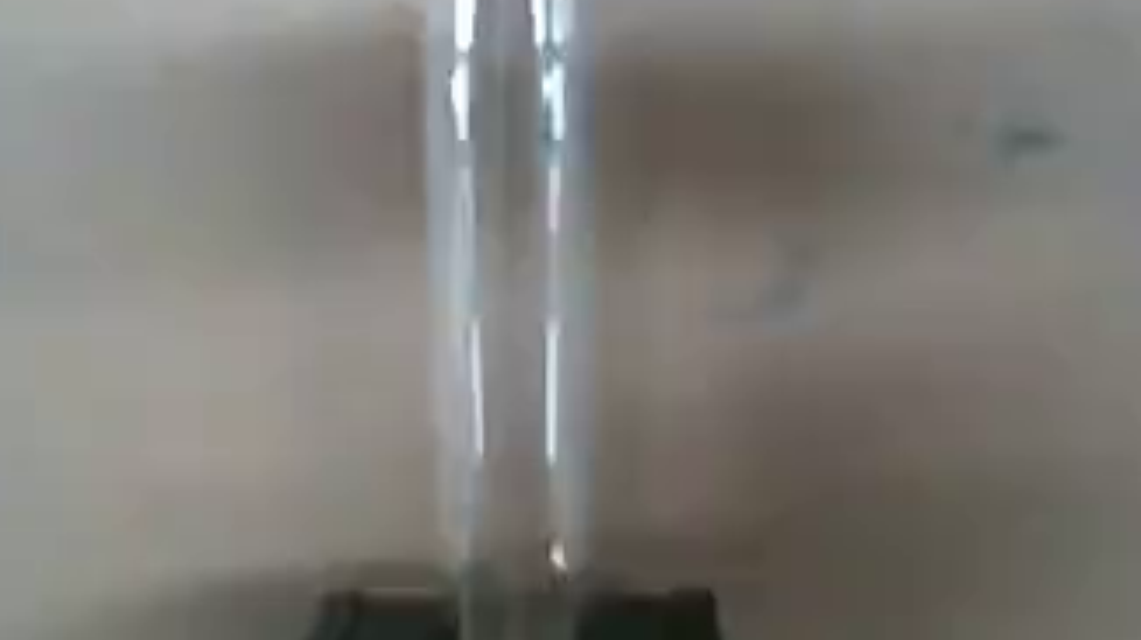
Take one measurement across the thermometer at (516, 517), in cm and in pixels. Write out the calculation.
Physical size: about 1.9 cm
Edge pixels: (444, 517), (587, 517)
Size in pixels = 587 - 444 = 143 px
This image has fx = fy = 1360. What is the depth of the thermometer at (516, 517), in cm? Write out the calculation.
Depth = focal length * physical size / size in pixels = 1360 * 1.9 / 143 = 18.1 cm
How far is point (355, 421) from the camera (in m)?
0.177
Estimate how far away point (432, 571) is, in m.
0.180
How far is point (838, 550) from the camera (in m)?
0.179
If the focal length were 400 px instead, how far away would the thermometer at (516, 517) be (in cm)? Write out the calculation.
Depth = focal length * physical size / size in pixels = 400 * 1.9 / 143 = 5.3 cm
